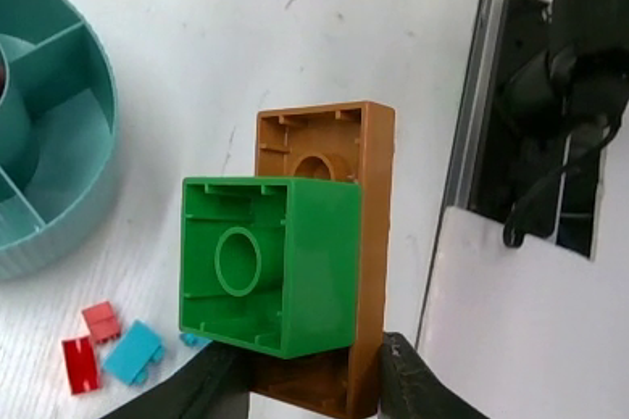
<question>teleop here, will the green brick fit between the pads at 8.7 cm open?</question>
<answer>Yes.</answer>
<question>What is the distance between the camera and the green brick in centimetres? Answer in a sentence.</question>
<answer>The green brick sits about 11.9 cm away.</answer>
